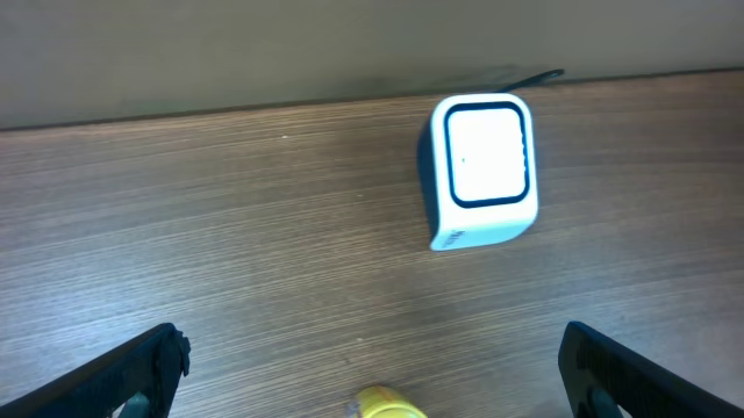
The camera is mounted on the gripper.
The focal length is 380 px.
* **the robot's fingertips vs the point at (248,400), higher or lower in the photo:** Higher.
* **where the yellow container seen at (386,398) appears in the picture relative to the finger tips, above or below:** Below.
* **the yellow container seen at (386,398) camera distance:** 0.266 metres.
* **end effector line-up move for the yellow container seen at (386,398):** Right by 0.010 metres, down by 0.165 metres.
